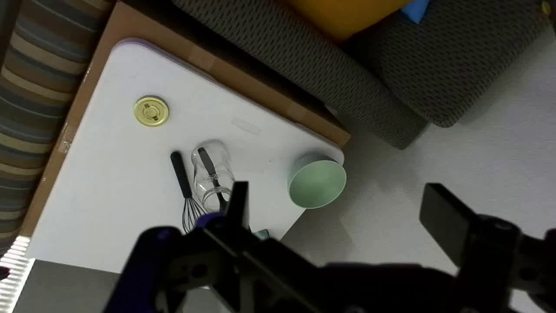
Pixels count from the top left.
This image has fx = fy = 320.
The width of the bowl near (317, 185) is 15.5 centimeters.
